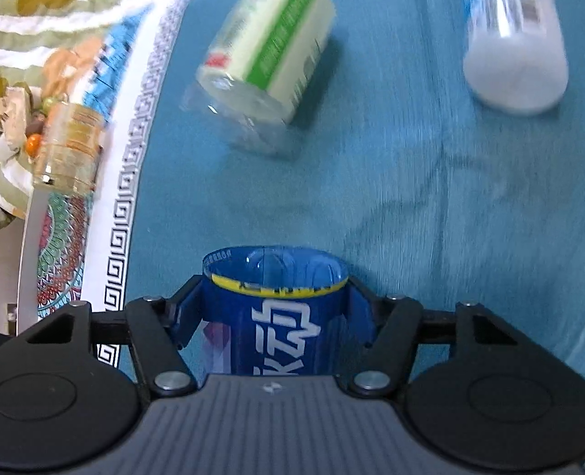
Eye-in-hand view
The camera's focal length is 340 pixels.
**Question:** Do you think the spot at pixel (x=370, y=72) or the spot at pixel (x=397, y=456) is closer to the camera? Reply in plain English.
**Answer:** The spot at pixel (x=397, y=456) is closer.

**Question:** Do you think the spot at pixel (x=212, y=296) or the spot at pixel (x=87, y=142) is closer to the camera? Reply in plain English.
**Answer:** The spot at pixel (x=212, y=296) is closer.

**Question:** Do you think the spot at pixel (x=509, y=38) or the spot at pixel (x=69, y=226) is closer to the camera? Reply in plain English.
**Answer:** The spot at pixel (x=509, y=38) is closer.

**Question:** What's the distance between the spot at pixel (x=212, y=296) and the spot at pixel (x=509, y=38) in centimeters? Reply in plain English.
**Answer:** Looks like 17.5 cm.

